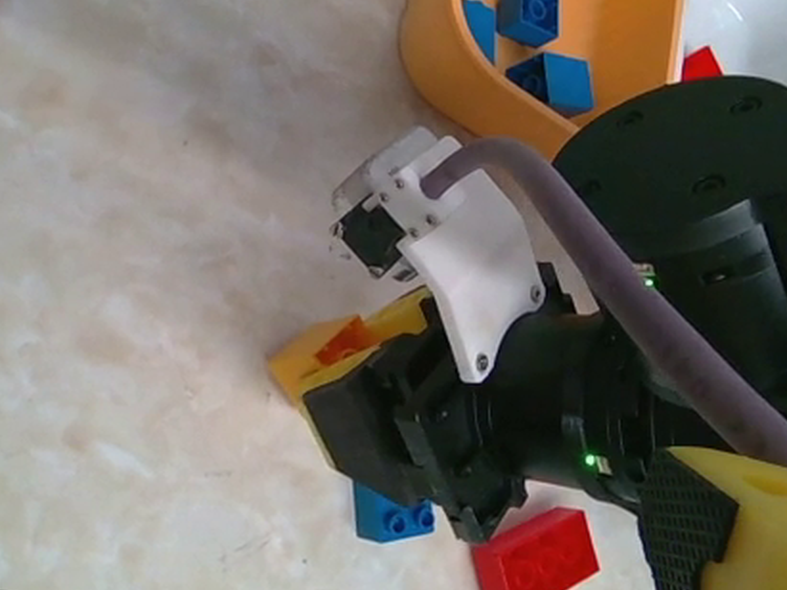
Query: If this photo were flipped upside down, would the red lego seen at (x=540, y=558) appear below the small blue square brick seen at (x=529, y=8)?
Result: no
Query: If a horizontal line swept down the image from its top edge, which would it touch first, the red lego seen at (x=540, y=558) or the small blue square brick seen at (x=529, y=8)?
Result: the small blue square brick
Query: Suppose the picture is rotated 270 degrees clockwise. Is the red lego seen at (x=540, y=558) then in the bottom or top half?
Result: top
